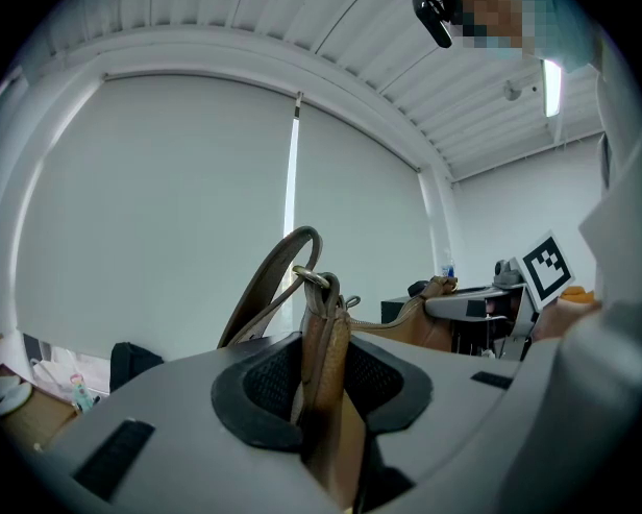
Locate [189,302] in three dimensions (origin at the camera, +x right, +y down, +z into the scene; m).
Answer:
(-0.550, 0.194, 0.530)

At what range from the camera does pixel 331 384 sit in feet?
0.274

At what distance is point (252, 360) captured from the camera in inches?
2.57

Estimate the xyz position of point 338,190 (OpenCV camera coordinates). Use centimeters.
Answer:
(11.6, -45.1, 100.7)

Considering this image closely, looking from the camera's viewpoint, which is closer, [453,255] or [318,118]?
[318,118]

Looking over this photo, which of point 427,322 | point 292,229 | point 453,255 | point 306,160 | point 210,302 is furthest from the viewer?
point 453,255

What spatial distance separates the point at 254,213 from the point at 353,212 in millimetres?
650

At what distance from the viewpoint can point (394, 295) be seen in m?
1.166

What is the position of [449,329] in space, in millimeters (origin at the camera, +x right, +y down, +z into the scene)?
(176, 101, 169)

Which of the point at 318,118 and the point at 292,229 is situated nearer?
the point at 292,229

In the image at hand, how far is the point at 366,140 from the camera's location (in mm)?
1302

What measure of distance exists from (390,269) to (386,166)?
1051mm

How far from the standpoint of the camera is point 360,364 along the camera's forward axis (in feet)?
0.270

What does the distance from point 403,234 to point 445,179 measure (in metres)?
1.791

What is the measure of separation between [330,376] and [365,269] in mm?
994

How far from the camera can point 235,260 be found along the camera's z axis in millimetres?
651

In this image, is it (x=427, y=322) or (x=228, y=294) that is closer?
(x=427, y=322)

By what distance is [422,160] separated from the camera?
171.1 centimetres

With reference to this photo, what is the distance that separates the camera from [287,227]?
0.795 meters

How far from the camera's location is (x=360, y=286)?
3.250ft

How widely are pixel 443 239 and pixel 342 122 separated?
1.677 metres

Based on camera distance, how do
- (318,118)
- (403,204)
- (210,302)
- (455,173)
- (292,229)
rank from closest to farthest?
(210,302)
(292,229)
(318,118)
(403,204)
(455,173)

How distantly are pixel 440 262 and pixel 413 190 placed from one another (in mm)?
916
